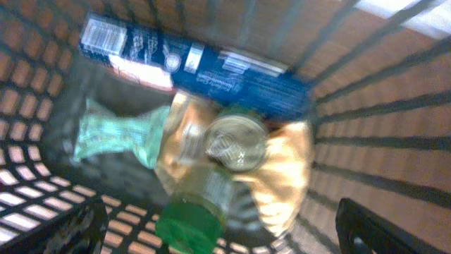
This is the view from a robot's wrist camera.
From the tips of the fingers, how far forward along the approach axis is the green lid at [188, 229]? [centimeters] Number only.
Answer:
8.3
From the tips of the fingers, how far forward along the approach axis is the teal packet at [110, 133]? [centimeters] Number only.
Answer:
17.7
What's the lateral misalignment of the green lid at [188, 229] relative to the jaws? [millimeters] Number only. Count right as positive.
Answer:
-33
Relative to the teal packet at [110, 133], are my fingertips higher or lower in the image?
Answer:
lower
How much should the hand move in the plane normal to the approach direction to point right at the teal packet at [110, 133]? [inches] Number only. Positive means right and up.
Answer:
[-5.5, -2.1]
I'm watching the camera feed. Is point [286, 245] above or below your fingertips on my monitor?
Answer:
below
